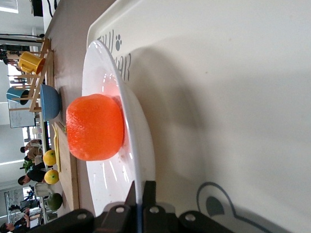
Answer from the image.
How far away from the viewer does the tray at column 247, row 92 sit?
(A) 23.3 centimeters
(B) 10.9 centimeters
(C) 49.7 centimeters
(B) 10.9 centimeters

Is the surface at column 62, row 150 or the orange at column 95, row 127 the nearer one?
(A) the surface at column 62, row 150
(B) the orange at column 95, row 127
(B) the orange at column 95, row 127

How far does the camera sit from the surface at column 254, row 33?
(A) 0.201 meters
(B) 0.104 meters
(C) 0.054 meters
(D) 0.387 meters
(B) 0.104 meters

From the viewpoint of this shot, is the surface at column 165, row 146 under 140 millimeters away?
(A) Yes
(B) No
(B) No

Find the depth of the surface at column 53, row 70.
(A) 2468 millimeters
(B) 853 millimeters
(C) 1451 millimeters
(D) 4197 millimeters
(B) 853 millimeters

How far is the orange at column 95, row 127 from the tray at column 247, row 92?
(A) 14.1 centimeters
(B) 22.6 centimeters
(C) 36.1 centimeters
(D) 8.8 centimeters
(A) 14.1 centimeters

